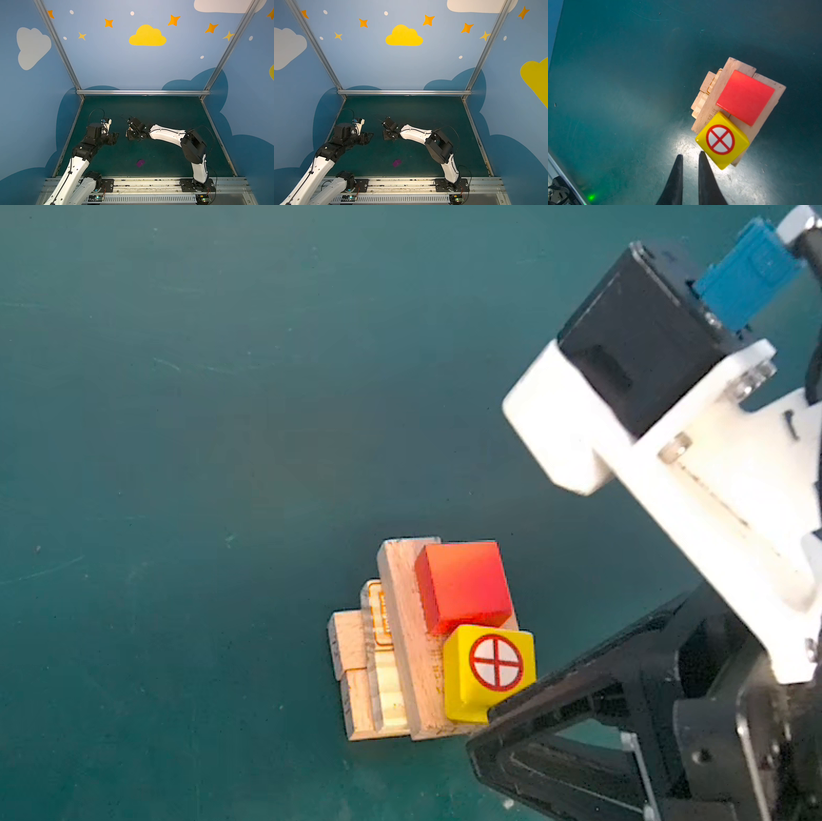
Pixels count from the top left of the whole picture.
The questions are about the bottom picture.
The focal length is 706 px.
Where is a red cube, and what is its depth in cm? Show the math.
Pixel: (461, 585)
Opposite edges: (419, 594), (506, 581)
Apparent size = √((506 − 419)² + (594 − 581)²) = 88 px
Physical size ≈ 3.4 cm
Distance from the camera = focal length × physical size ÷ apparent size = 706 × 3.4 ÷ 88 = 27.3 cm
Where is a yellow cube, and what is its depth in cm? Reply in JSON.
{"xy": [488, 669], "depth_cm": 25.1}
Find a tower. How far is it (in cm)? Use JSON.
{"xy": [388, 654], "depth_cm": 28.1}
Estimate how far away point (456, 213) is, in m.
0.421
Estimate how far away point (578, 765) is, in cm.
20.7
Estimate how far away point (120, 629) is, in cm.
28.7
